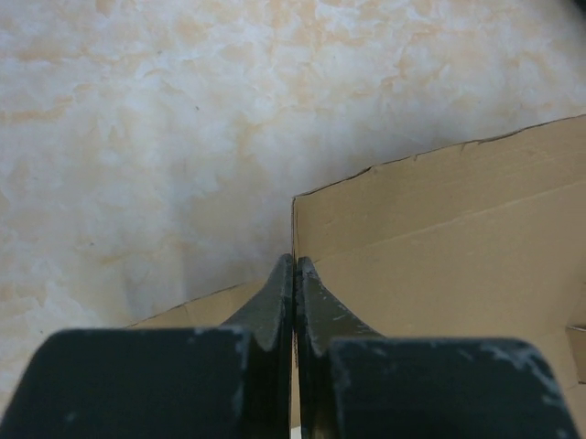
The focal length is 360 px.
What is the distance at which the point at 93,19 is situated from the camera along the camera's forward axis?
30.1 cm

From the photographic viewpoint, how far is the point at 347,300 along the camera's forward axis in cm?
22.6

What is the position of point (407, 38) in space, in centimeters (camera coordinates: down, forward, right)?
(-18.0, 35.3, 11.0)

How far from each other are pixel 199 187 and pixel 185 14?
15.6 cm

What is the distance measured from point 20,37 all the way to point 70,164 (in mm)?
111

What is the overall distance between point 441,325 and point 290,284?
0.201 meters

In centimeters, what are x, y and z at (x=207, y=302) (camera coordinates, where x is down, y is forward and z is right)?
(6.9, 29.8, -7.5)

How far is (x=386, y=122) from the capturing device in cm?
34.3

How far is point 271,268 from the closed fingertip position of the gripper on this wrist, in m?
0.168

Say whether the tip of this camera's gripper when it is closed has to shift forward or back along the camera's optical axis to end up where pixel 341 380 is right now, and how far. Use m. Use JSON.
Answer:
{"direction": "back", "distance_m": 0.117}

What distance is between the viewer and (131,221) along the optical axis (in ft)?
0.971

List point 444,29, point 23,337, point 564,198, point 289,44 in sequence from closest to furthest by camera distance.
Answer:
point 564,198
point 23,337
point 289,44
point 444,29

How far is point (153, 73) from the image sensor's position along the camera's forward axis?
0.307 m

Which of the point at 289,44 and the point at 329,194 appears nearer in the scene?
the point at 329,194

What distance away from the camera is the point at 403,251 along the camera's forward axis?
0.218 m

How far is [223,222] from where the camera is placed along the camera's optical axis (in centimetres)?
30.9

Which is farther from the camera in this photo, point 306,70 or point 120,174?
point 306,70

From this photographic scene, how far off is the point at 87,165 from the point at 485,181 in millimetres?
297

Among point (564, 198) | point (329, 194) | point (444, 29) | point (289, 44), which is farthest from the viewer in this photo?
point (444, 29)

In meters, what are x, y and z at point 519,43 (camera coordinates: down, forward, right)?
(-0.188, 0.376, 0.236)

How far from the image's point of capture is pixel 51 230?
285mm

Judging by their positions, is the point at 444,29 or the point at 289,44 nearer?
the point at 289,44

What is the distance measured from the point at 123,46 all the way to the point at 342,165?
0.714 feet

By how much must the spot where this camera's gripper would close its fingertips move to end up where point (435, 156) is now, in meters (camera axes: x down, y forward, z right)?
(-0.053, 0.040, 0.072)

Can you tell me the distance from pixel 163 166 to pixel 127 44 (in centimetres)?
11.1

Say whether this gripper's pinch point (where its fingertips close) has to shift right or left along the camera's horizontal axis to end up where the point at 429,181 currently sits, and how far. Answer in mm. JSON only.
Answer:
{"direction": "right", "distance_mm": 72}

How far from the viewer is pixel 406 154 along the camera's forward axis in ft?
1.129
